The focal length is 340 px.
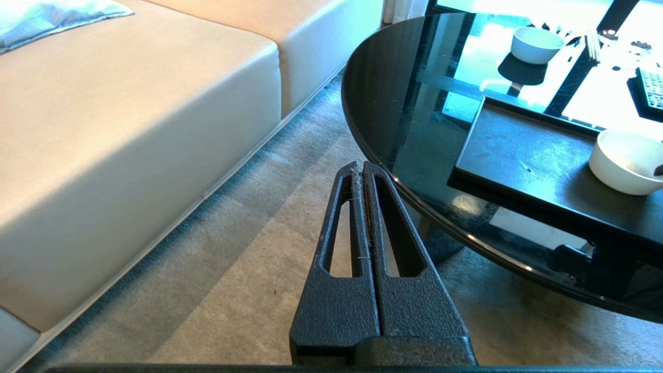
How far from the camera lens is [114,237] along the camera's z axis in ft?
2.12

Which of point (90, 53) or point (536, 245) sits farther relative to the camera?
point (90, 53)

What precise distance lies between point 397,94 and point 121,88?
1.803 feet

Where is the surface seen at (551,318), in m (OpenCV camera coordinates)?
(0.553, 0.313, 0.850)

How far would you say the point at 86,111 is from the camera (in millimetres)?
607

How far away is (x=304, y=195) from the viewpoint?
1.09 metres

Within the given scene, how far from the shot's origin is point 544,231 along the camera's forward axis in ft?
1.54

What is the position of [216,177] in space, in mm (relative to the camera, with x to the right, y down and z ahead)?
(-305, -44, 892)

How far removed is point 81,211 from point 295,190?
62.3 cm

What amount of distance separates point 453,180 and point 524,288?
56.4 cm

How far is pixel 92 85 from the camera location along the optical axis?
0.66m

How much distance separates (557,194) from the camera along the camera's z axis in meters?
0.51

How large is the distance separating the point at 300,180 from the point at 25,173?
72.2 centimetres

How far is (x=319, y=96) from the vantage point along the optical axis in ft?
4.85

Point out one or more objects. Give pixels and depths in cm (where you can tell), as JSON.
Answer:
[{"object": "dish", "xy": [621, 160]}, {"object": "tray", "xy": [518, 151], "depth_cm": 57.3}]

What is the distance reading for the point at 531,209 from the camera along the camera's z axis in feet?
1.63

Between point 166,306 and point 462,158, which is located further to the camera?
point 166,306

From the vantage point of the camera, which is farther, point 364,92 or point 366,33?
point 366,33
